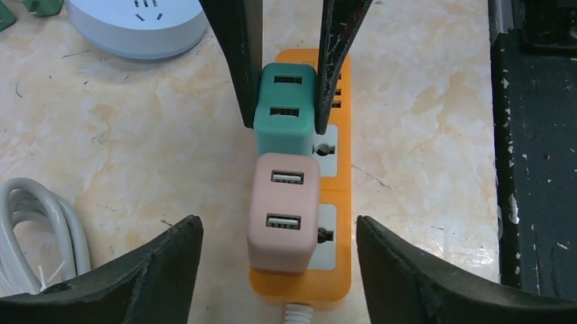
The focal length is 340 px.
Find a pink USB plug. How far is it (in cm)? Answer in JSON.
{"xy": [282, 232], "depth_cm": 12.2}
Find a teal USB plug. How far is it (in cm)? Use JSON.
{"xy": [285, 108], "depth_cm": 14.7}
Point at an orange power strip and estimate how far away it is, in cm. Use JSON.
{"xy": [317, 288], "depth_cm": 15.7}
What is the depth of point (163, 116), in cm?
25.1
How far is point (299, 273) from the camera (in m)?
0.159
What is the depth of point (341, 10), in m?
0.111
